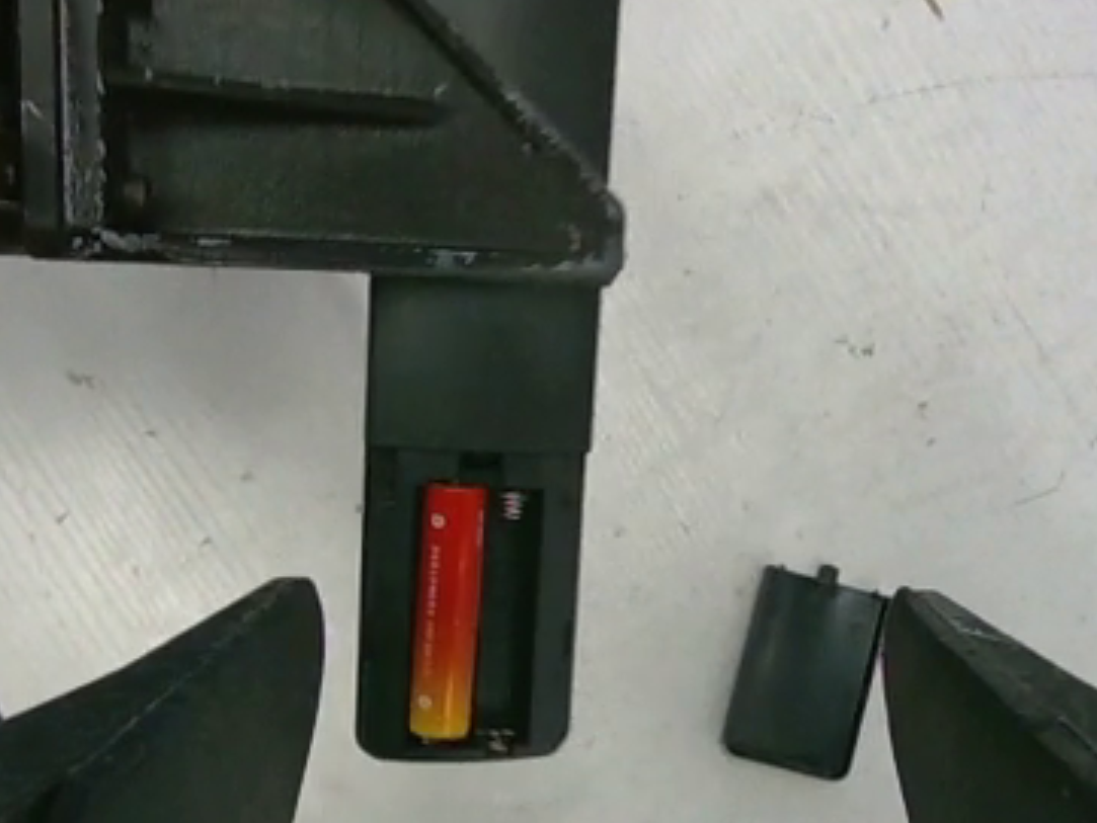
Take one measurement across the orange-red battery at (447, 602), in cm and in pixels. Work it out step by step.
True span ≈ 4.4 cm
Edges: (438, 740), (456, 486)
Span in the image = √((456 - 438)² + (740 - 486)²) = 255 px
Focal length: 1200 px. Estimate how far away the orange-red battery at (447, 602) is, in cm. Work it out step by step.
Distance = focal length × true span / span in the image = 1200 × 4.4 / 255 = 20.7 cm
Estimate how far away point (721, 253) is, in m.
0.360
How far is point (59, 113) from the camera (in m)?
0.152
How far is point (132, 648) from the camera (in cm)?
33.4
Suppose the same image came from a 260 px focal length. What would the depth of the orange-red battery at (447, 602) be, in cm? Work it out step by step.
Distance = focal length × true span / span in the image = 260 × 4.4 / 255 = 4.5 cm
